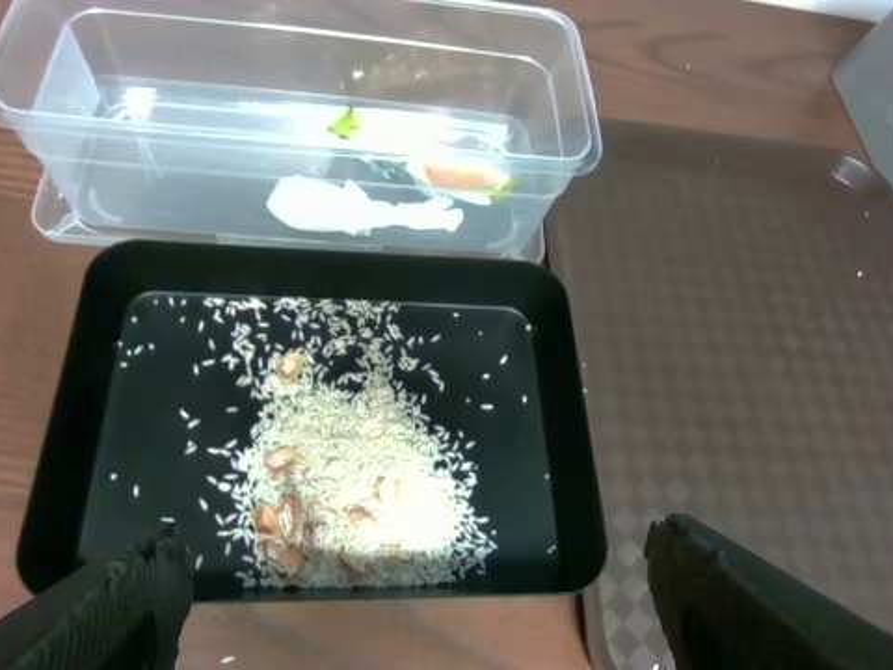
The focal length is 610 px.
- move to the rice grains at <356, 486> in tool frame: left: 3.0 cm / down: 14.2 cm / forward: 18.4 cm
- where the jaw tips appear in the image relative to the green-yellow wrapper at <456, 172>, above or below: below
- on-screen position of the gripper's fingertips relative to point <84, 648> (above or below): above
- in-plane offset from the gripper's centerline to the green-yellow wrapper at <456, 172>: right: 2.3 cm / up: 0.8 cm
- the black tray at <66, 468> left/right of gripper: left
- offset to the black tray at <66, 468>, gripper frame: left: 16.8 cm / down: 11.3 cm / forward: 16.2 cm
